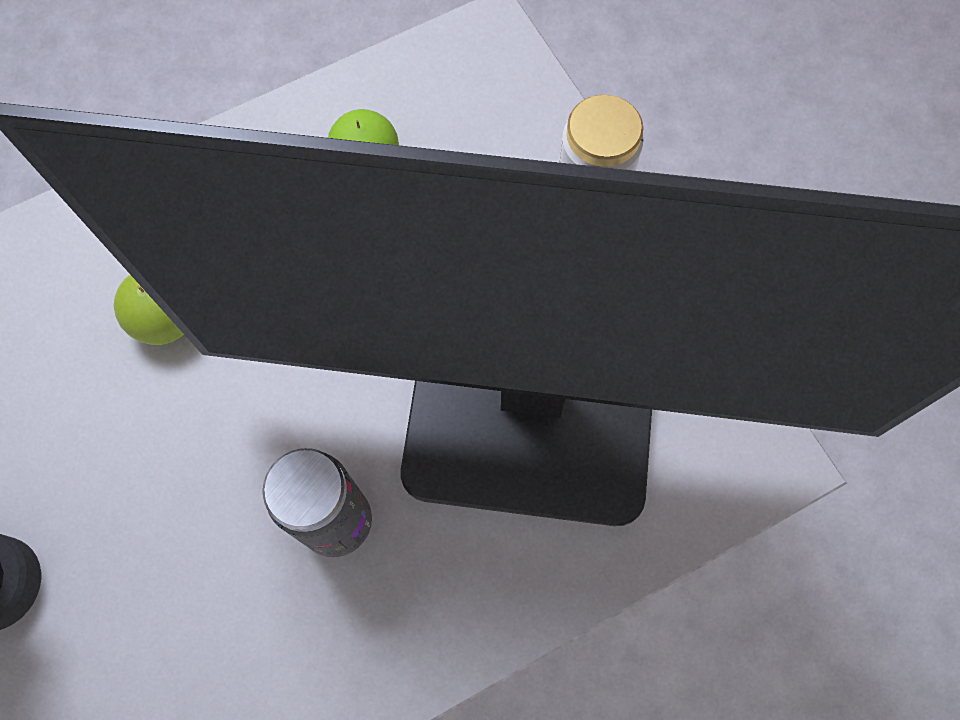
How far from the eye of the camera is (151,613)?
78.6 cm

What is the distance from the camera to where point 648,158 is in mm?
1759

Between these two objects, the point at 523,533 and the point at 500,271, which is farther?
the point at 523,533

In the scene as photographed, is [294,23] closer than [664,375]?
No

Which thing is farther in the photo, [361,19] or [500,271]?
[361,19]

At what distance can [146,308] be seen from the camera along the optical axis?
0.810 metres

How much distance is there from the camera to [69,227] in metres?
0.910

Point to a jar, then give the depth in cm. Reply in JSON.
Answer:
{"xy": [317, 502], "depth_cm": 66.5}

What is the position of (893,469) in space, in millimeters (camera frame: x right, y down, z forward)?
(707, 187, 1553)

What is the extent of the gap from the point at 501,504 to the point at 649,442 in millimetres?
146

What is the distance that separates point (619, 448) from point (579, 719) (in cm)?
78.1

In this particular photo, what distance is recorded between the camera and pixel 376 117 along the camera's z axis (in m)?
0.878

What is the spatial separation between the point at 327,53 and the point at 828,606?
140.0cm

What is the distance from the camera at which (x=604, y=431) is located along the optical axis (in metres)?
0.823

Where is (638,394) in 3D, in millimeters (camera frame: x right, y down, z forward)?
(122, 27, 702)

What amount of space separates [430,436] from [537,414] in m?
0.099

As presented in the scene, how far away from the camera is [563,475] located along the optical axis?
0.811m

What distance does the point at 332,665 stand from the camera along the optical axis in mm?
770
